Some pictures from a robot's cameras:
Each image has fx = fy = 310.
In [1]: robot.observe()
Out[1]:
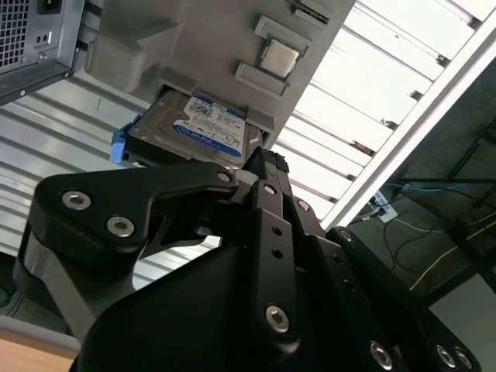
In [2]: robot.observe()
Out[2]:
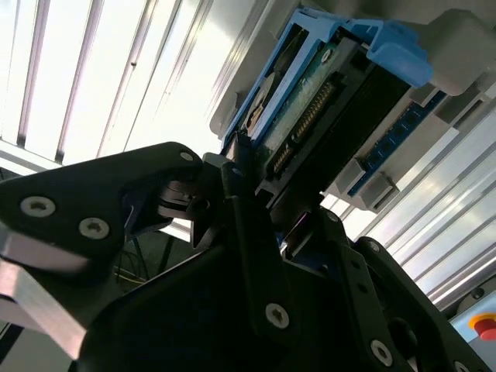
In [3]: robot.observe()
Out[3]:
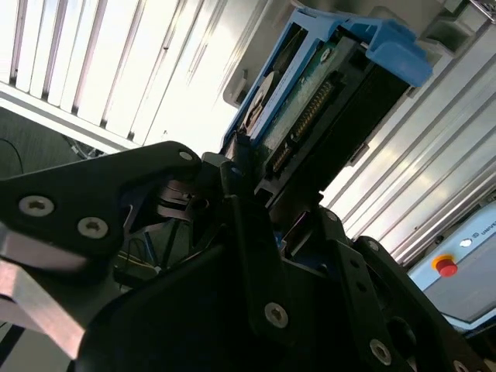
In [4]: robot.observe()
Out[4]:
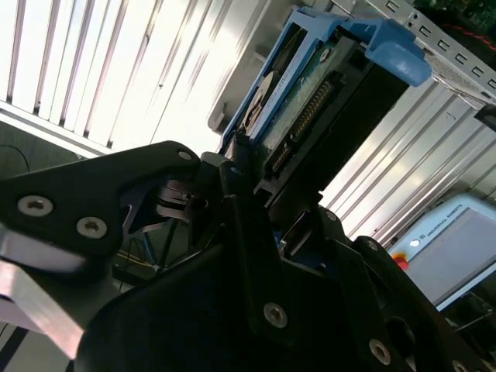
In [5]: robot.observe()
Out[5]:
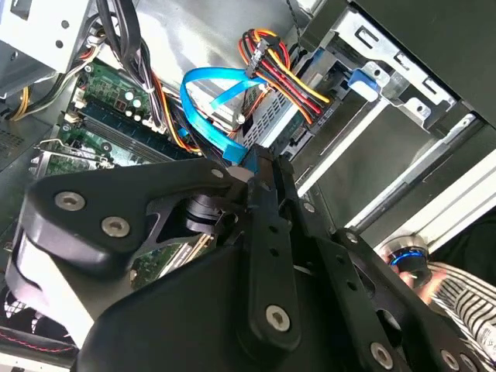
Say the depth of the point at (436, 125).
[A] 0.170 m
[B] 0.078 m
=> [A] 0.170 m
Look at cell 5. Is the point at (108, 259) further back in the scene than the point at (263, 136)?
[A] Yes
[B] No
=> [B] No
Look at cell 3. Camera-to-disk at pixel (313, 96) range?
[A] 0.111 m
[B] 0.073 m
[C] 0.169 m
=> [A] 0.111 m
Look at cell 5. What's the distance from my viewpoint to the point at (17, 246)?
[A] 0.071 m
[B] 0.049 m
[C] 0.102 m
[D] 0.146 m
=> [A] 0.071 m
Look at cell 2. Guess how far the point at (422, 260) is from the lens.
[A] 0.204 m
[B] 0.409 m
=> [B] 0.409 m
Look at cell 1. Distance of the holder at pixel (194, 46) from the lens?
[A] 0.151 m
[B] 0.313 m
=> [B] 0.313 m
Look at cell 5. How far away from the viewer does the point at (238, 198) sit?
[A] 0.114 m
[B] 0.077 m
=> [A] 0.114 m
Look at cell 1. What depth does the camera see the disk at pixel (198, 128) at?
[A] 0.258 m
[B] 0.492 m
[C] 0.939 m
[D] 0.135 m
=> [A] 0.258 m
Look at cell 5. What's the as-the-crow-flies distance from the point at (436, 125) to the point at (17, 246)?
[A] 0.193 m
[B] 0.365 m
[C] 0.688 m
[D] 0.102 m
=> [A] 0.193 m
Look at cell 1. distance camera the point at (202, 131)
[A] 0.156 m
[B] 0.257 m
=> [B] 0.257 m
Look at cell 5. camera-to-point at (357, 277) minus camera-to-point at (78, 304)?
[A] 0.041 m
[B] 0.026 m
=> [B] 0.026 m
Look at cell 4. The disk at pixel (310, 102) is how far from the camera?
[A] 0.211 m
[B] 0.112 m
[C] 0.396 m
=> [B] 0.112 m
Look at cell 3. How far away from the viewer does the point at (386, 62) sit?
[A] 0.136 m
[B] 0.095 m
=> [B] 0.095 m
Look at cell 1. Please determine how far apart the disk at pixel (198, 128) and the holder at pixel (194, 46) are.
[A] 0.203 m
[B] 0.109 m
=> [B] 0.109 m
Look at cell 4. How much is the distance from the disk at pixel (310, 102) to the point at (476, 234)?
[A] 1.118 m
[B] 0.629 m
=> [B] 0.629 m
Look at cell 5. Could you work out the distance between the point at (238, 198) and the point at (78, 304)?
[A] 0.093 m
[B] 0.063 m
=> [B] 0.063 m
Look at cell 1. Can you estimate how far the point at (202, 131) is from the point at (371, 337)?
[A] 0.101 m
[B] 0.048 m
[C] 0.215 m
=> [C] 0.215 m
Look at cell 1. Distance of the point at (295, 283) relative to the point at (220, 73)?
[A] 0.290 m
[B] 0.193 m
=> [A] 0.290 m
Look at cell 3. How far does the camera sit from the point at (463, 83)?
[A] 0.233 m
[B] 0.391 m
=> [B] 0.391 m
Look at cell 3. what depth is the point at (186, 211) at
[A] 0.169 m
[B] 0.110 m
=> [B] 0.110 m
